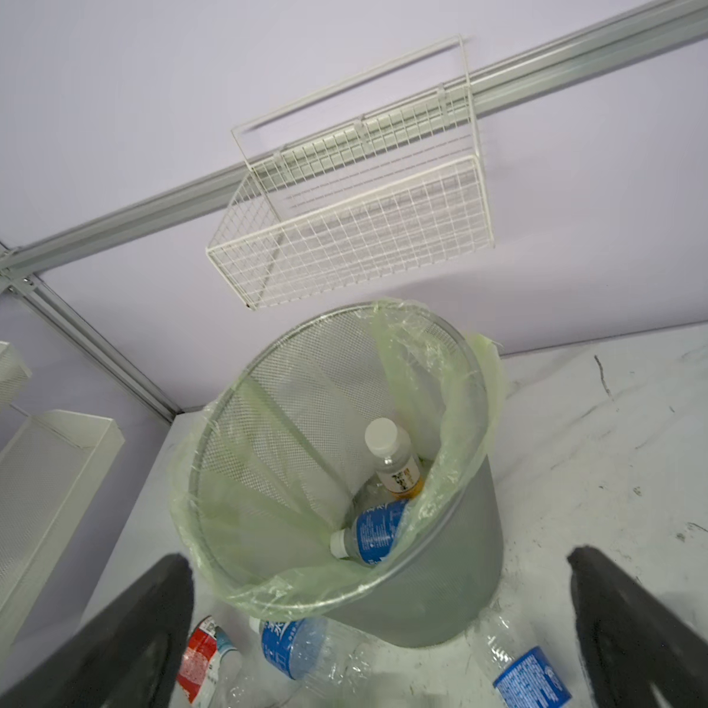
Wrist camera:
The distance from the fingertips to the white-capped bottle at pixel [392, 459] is 37.2 cm.
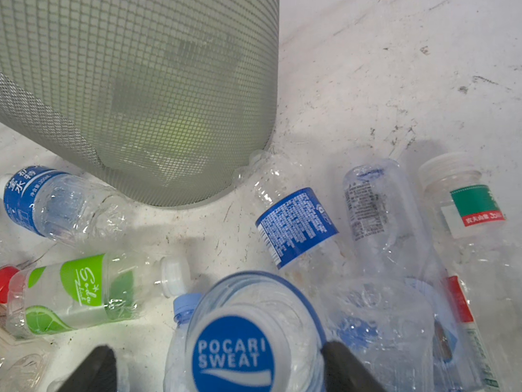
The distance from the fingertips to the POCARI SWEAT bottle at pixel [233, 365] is 0.7 cm.
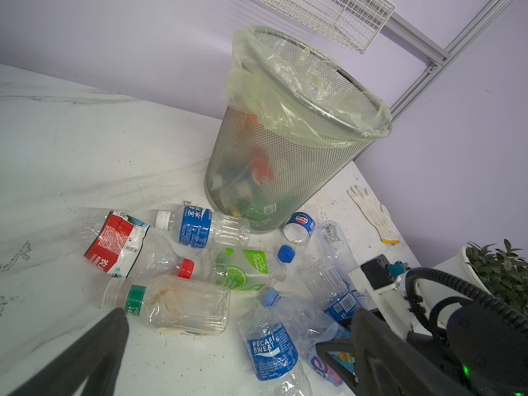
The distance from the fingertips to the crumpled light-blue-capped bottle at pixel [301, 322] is 36.6 cm.
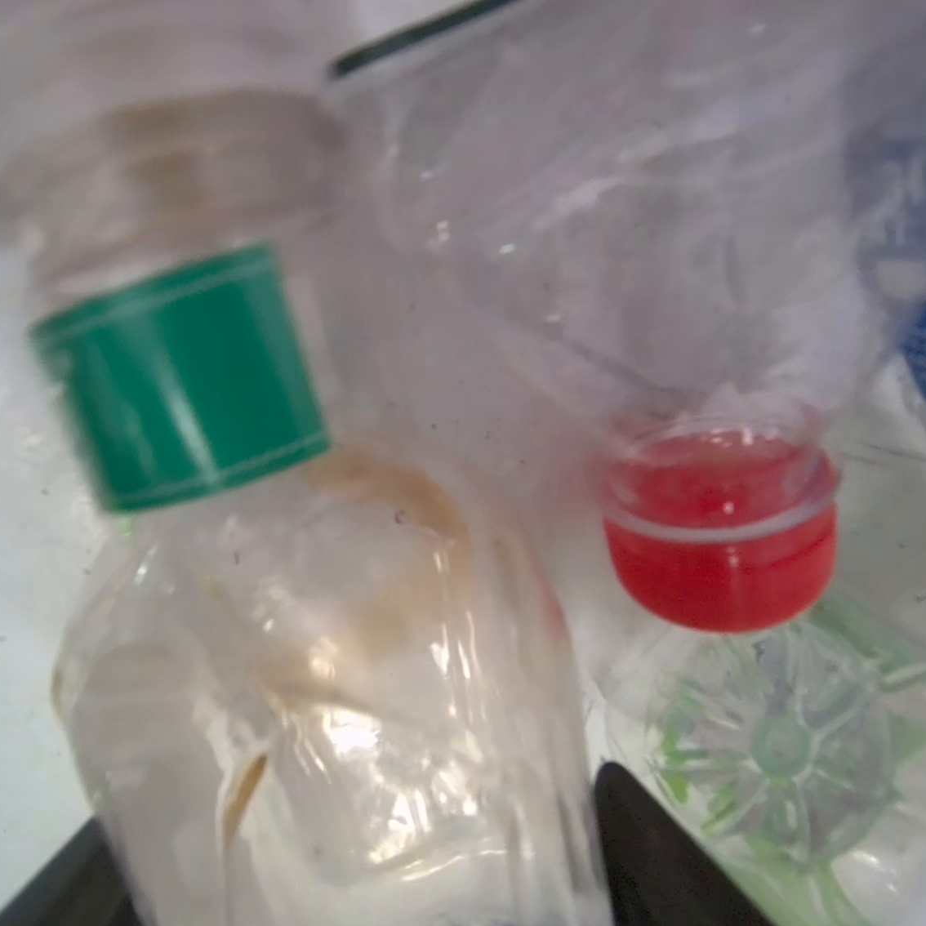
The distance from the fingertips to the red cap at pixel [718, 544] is 6.6 cm.
